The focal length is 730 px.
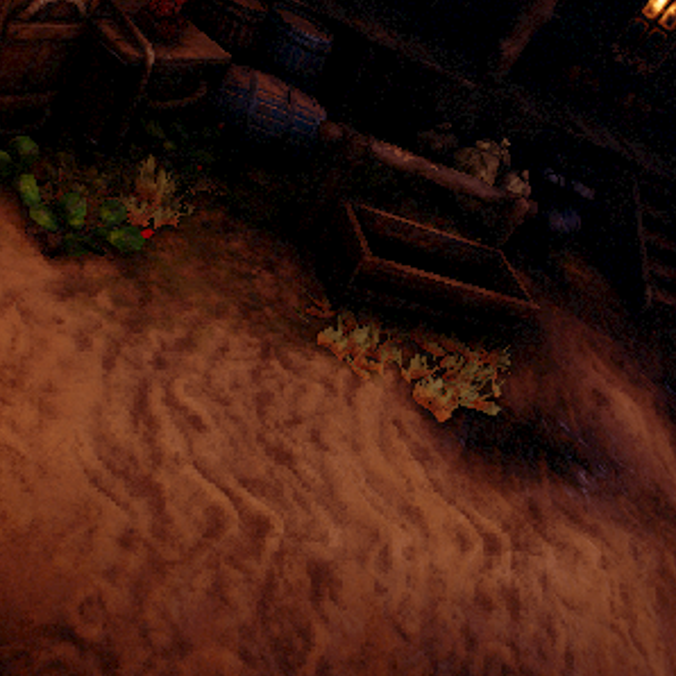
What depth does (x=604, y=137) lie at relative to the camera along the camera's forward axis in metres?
8.52

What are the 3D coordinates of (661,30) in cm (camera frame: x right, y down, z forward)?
(446, -426, 953)

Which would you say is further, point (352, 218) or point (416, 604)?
point (352, 218)

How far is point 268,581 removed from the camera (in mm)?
3167

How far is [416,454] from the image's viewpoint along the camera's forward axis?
13.9 ft

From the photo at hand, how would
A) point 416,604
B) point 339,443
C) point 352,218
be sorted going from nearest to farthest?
point 416,604
point 339,443
point 352,218

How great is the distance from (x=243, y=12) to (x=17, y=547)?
14.2ft

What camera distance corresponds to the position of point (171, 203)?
4663 mm

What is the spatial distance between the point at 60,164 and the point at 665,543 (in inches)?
177

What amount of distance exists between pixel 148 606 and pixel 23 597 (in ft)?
1.44

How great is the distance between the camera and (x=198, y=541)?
10.3 feet

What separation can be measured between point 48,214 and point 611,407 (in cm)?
443

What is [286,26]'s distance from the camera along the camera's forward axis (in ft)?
18.7

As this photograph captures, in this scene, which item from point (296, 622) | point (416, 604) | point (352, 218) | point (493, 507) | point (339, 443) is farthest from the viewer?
point (352, 218)

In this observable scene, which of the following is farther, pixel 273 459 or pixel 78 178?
pixel 78 178

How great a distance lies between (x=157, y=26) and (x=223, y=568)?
3.27 m

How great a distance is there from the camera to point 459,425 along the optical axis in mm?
4631

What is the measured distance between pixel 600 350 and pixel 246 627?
15.1 feet

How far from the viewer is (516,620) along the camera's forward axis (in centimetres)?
372

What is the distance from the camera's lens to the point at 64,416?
3223mm

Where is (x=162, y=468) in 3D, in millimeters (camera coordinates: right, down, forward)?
(-770, 553, 3283)

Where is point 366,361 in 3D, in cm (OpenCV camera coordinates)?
(18, 12, 451)

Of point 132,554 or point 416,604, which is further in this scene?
point 416,604
